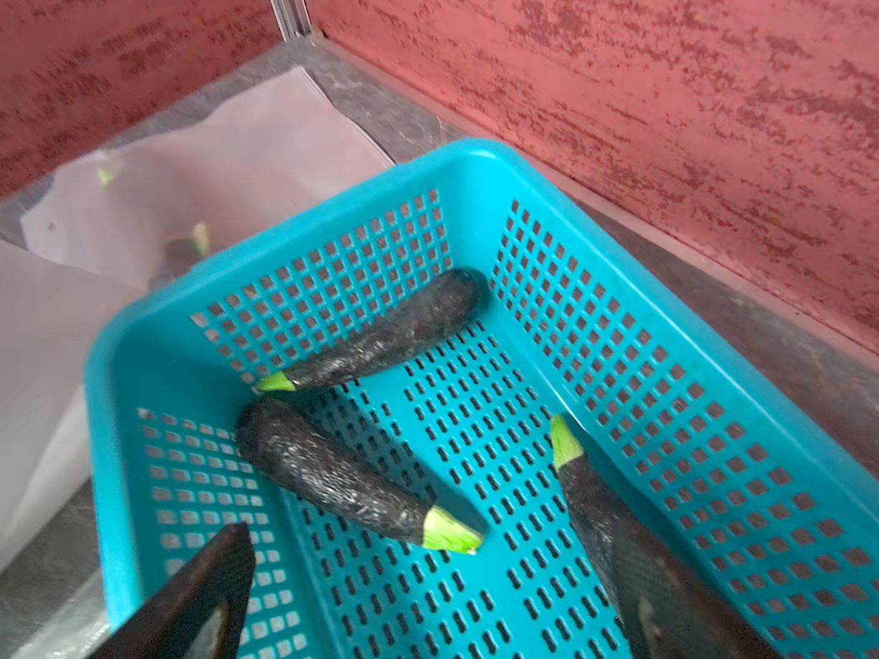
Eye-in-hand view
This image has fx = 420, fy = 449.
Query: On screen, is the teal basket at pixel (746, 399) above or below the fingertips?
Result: Above.
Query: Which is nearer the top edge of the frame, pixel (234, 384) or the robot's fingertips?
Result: Pixel (234, 384).
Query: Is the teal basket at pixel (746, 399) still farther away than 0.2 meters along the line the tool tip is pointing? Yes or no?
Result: No.
